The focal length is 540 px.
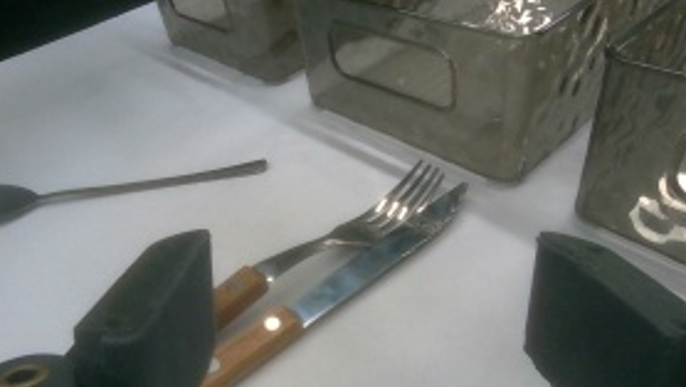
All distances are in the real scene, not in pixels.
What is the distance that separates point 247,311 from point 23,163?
21.4 cm

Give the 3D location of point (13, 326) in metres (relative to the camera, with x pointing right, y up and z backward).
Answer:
(-0.146, -0.059, -0.228)

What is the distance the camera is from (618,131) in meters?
0.205

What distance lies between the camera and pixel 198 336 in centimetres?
8.9

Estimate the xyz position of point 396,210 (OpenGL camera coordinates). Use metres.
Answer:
(0.025, -0.009, -0.259)

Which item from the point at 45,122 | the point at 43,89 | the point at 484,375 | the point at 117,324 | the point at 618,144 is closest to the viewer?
the point at 117,324

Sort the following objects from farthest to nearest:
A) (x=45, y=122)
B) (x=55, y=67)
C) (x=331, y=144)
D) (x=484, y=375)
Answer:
(x=55, y=67)
(x=45, y=122)
(x=331, y=144)
(x=484, y=375)

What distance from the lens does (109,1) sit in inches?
45.02

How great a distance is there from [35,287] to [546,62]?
0.253 metres

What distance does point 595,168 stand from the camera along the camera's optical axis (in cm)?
22.1

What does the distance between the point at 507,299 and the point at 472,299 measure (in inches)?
0.52

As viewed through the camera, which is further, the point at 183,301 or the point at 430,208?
the point at 430,208

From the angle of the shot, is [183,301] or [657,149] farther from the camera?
[657,149]

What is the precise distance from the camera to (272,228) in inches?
10.28

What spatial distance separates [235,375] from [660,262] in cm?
17.3

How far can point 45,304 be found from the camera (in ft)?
0.777

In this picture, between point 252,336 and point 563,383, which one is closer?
point 563,383

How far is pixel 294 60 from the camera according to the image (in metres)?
0.380

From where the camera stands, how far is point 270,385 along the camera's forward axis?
192 millimetres

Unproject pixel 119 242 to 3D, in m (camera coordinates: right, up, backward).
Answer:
(-0.113, -0.025, -0.265)

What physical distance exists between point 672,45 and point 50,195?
32.3cm

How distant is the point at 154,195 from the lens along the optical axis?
29.3 centimetres

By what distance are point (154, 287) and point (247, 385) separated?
129 mm
